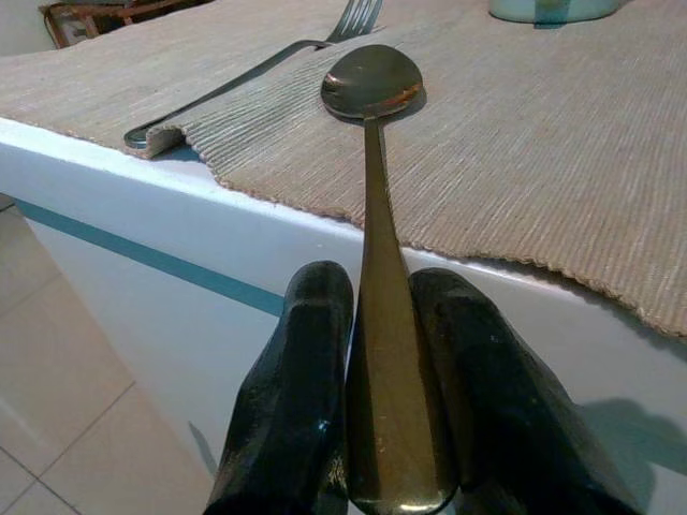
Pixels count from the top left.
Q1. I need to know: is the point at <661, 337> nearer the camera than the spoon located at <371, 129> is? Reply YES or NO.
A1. YES

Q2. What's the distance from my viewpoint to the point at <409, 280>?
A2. 10.6cm

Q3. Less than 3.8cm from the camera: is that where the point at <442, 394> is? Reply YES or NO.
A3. NO

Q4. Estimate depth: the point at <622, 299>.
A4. 8.5cm

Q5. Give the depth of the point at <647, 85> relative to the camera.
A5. 16.8cm

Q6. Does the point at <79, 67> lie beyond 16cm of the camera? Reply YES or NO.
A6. YES

